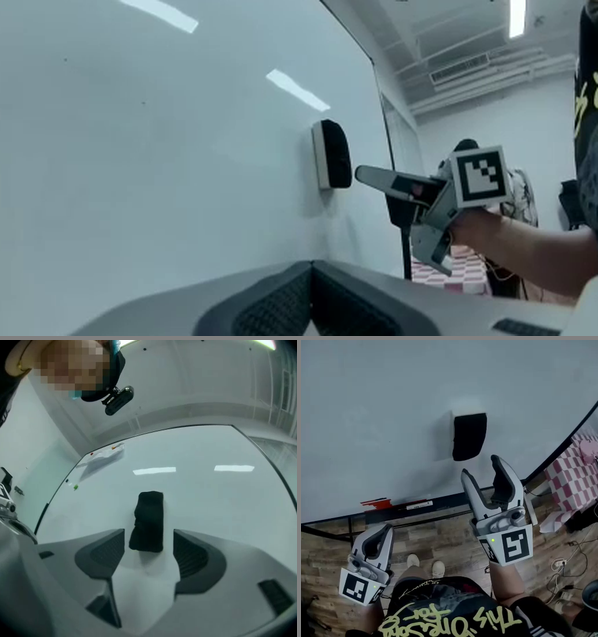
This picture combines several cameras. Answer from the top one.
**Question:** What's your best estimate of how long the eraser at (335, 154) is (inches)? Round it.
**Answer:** ~4 inches

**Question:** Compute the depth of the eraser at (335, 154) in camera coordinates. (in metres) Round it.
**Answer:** ~0.30 metres

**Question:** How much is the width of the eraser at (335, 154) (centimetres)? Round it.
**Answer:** ~5 centimetres

